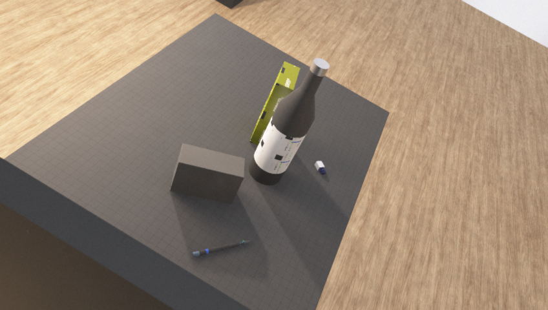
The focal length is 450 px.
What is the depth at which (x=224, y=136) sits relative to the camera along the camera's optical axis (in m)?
1.017

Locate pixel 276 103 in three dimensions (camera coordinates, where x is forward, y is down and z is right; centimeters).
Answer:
(94.5, -11.0, 0.6)

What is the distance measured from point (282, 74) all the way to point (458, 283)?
1507 mm

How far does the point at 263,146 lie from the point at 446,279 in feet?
4.721

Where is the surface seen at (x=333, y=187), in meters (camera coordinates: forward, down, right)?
(1.029, 0.075, 0.136)

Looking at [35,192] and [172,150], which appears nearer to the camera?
[35,192]

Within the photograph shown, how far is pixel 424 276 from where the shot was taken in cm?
193.9

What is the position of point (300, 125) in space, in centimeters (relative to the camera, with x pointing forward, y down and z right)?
(83.9, -5.5, 4.9)

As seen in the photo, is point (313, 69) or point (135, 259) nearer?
point (135, 259)

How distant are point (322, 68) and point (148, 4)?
2.132 metres

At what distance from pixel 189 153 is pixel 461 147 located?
2.331 meters

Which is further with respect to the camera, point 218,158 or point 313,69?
point 218,158

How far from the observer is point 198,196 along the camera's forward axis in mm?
874

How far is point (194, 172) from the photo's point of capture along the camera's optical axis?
0.824m

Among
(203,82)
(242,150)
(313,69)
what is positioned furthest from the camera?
(203,82)

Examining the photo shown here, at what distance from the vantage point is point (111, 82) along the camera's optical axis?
2.062m

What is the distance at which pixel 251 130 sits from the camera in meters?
1.063

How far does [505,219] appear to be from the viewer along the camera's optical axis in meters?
2.419

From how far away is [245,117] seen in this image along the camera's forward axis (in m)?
1.088

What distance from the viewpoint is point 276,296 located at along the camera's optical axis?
2.595 feet

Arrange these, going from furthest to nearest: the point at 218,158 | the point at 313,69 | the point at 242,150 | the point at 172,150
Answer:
the point at 242,150, the point at 172,150, the point at 218,158, the point at 313,69

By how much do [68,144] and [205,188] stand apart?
27.5cm

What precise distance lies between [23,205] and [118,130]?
2.413 ft
